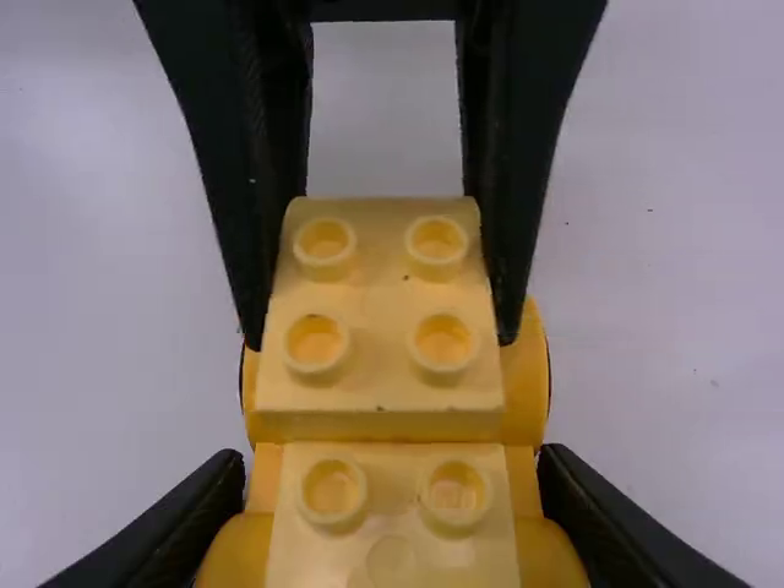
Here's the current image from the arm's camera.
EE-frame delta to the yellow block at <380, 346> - 0.2 cm to the left, then 3.8 cm up, then 1.4 cm back
